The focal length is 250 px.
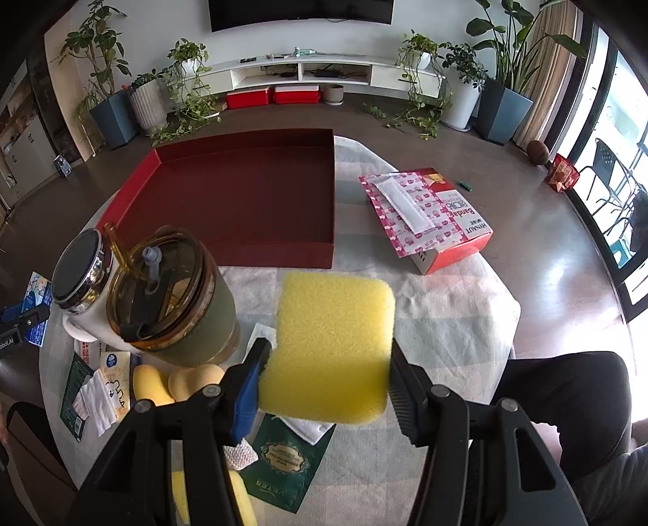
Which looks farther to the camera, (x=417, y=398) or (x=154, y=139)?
(x=154, y=139)

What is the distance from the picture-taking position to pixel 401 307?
0.799 feet

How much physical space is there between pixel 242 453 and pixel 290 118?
5.759ft

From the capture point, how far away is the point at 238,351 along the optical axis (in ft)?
0.71

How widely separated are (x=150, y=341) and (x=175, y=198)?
294mm

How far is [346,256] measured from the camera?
0.897 feet

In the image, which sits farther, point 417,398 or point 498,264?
point 498,264

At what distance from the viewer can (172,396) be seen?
0.17m

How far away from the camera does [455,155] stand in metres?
1.26

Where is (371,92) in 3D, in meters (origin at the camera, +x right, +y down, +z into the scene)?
(0.390, -1.595, 1.630)

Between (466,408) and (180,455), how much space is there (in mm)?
232

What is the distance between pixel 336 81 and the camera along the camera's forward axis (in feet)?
4.33

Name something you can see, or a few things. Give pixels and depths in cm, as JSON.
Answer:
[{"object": "red bandage box", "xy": [442, 222], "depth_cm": 24.2}, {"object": "green sachet", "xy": [283, 465], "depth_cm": 16.1}, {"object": "red tray", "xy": [242, 194], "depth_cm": 32.3}, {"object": "yellow sponge", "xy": [335, 344], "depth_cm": 9.7}, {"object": "table", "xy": [445, 315], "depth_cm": 23.9}, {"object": "amber-lidded tumbler", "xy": [178, 298], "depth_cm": 12.6}]

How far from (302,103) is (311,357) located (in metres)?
2.02

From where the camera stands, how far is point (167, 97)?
129.1 cm

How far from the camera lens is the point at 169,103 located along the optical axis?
1.35 metres

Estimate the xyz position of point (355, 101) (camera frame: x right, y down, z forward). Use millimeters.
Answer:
(241, -1428, 1593)

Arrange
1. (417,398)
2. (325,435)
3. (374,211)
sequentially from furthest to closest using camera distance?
(374,211), (325,435), (417,398)
